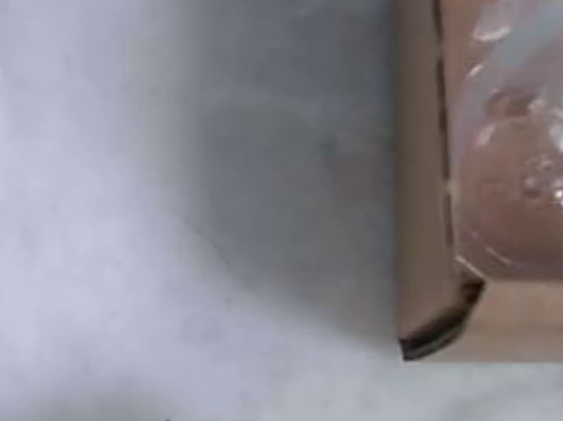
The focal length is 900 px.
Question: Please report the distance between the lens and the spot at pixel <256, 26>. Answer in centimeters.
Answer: I'd estimate 16 cm.

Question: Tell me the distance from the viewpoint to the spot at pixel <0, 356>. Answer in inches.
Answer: Around 6 in.

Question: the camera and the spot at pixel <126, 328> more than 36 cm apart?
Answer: nope

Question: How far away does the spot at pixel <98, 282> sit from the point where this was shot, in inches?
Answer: Looks like 6 in.

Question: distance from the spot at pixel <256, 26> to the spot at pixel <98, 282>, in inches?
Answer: Around 2 in.

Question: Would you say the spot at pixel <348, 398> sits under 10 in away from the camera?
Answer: yep

